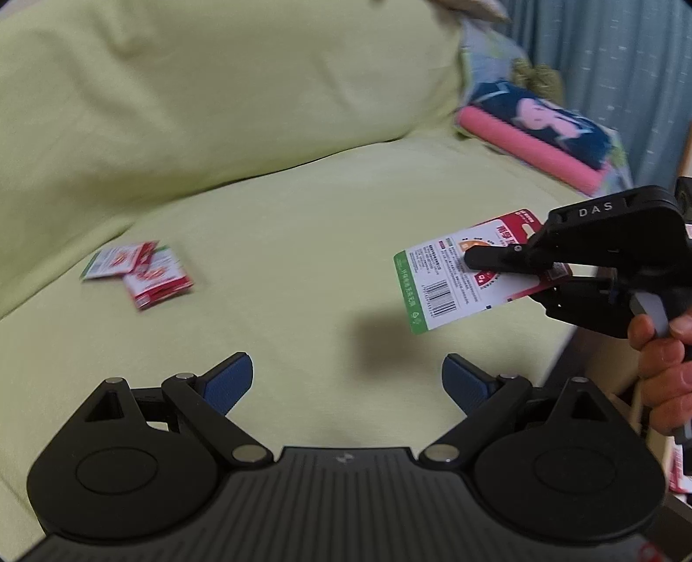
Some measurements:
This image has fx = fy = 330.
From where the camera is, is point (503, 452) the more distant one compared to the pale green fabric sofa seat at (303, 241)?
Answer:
no
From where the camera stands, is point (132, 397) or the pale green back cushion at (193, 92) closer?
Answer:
point (132, 397)
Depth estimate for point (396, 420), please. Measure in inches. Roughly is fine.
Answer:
12
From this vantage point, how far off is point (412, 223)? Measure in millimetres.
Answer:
573
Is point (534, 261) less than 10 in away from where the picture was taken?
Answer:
yes
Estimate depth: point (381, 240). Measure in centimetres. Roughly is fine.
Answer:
53
